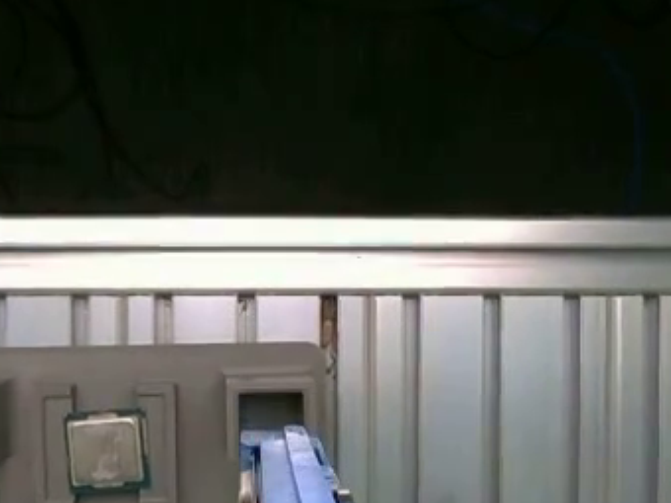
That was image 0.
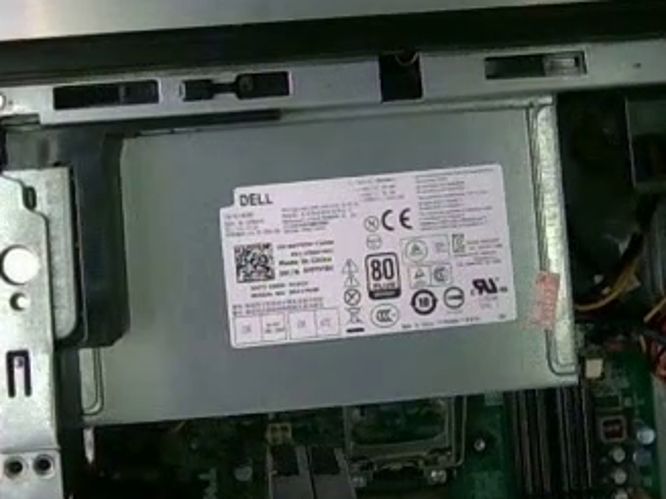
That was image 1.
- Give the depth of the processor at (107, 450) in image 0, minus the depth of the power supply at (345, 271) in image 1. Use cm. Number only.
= 14.1
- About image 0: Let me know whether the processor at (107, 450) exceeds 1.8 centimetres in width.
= yes
